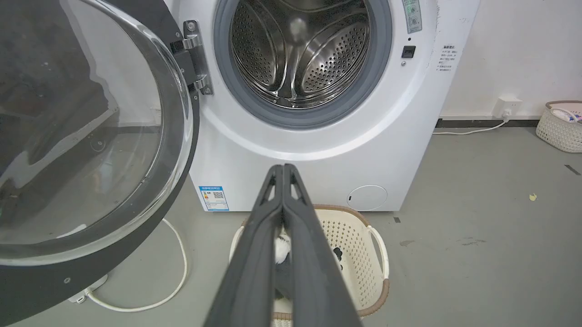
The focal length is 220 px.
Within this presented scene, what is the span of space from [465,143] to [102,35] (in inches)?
49.63

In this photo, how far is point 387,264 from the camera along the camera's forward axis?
40.8 centimetres

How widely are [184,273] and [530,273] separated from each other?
0.90m

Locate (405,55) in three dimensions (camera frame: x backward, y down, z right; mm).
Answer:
(-423, -198, 224)

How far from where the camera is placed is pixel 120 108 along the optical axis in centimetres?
32.4

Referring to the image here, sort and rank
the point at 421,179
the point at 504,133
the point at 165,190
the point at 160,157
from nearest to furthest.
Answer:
1. the point at 165,190
2. the point at 160,157
3. the point at 421,179
4. the point at 504,133

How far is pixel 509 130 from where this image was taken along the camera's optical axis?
105.0cm

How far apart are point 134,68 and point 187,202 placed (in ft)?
1.85

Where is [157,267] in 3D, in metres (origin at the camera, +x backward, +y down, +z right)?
(-0.591, 0.298, -0.357)

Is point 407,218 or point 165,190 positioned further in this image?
point 407,218

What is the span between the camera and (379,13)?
1.254ft

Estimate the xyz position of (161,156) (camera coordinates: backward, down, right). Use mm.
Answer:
(-376, -2, -218)

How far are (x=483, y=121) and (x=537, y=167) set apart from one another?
31.0 cm

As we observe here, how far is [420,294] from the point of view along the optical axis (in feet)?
1.70

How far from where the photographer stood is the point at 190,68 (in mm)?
409

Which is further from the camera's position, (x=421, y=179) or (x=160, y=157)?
(x=421, y=179)

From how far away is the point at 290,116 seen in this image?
1.720 ft

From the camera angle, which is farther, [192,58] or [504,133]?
[504,133]

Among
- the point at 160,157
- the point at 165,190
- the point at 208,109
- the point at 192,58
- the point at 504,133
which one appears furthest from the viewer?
the point at 504,133

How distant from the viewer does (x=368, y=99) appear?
1.578 feet

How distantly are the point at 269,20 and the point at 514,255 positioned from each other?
38.89 inches

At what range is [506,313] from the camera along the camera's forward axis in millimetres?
467

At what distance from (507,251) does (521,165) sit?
1.580 ft
